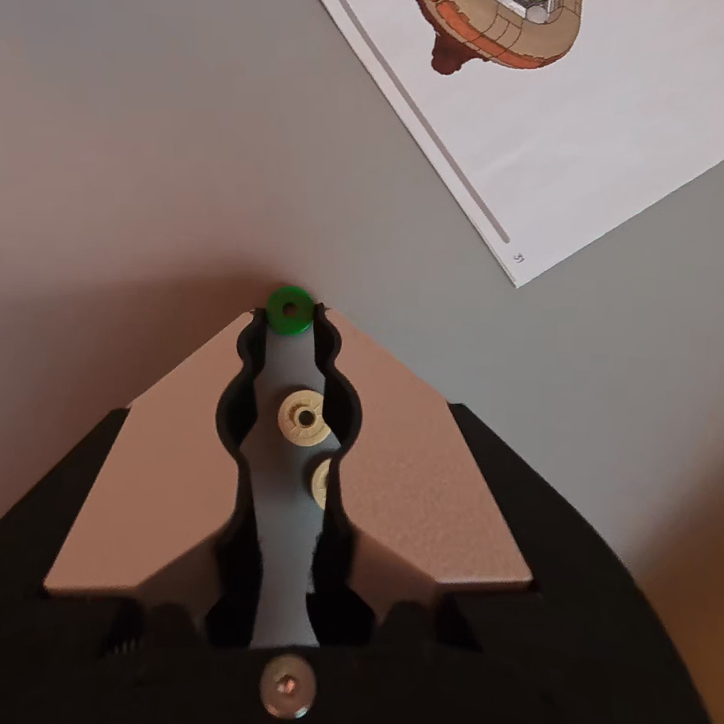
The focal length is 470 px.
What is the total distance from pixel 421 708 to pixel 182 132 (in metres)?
0.169

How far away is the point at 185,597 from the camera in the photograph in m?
0.066

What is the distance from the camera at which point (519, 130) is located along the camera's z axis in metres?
0.170

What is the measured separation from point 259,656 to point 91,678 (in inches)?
0.71

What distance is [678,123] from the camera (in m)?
0.177

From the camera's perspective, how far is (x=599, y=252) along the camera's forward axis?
0.558ft

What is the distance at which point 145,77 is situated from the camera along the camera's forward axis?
0.504 feet

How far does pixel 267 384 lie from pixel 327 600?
7.0 cm

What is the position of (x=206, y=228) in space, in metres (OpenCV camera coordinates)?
(-0.053, -0.045, 0.153)

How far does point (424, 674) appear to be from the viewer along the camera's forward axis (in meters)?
0.053

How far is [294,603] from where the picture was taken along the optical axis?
0.482ft

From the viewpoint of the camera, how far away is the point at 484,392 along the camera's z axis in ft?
0.528

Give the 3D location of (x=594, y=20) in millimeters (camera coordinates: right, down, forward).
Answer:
(78, -119, 177)

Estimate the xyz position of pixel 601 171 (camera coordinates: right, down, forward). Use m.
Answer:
(0.078, -0.064, 0.173)

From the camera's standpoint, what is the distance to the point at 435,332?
0.161 meters

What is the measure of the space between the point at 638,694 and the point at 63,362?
0.517 ft
